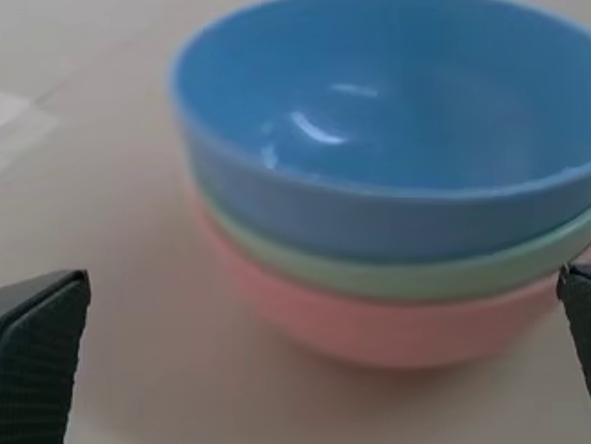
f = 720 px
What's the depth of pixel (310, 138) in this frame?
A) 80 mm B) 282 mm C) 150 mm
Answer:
B) 282 mm
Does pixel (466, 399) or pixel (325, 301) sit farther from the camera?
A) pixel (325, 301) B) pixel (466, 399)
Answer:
B) pixel (466, 399)
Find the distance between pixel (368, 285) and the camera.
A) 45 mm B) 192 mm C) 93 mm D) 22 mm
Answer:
B) 192 mm
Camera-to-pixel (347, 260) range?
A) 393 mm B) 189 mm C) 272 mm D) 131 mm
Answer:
B) 189 mm
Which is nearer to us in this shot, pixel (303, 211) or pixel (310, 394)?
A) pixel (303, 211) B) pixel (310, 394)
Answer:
A) pixel (303, 211)
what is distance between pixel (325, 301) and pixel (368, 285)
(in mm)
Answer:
16 mm
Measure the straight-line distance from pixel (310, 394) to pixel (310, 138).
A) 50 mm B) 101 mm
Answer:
B) 101 mm
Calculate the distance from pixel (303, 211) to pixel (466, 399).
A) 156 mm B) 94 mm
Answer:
B) 94 mm
